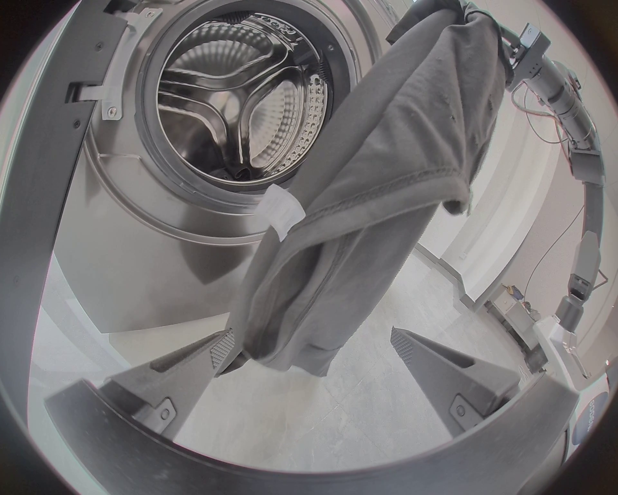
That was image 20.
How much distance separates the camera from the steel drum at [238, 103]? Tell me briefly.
Maybe 33.2 cm.
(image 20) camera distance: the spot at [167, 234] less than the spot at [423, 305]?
yes
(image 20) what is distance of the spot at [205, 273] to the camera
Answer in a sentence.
I'd estimate 27.5 cm.
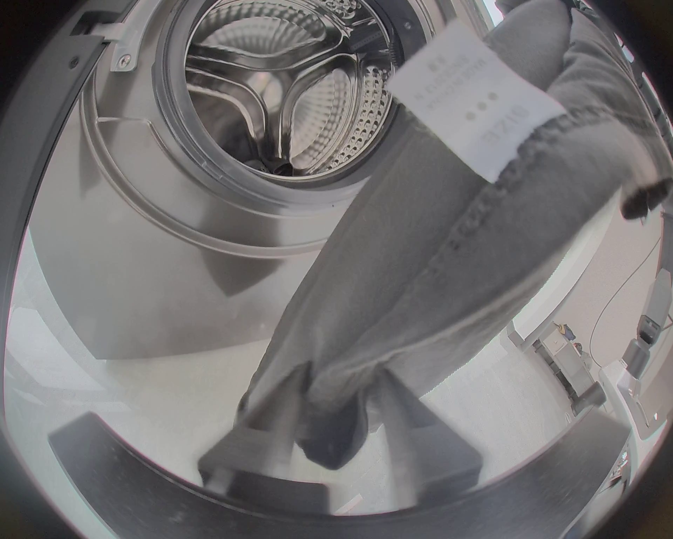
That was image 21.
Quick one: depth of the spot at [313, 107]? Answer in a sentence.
I'd say 36.0 cm.
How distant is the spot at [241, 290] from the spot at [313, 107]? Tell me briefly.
roughly 45.3 cm
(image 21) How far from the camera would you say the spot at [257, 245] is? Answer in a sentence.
The spot at [257, 245] sits about 21.5 cm away.
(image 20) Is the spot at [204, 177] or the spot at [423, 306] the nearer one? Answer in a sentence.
I'd say the spot at [204, 177].
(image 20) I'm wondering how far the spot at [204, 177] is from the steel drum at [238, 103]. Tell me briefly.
Looks like 27.9 cm.
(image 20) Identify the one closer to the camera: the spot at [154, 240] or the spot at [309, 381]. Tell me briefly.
The spot at [154, 240], by the look of it.
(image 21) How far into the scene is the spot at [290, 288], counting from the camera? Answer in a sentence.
The spot at [290, 288] sits about 30.0 cm away.
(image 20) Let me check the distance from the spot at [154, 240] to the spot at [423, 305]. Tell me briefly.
About 120.2 cm.
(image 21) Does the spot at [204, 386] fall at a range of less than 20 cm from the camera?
no
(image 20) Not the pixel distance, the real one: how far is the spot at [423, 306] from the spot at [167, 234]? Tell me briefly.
About 117.2 cm, straight-line.
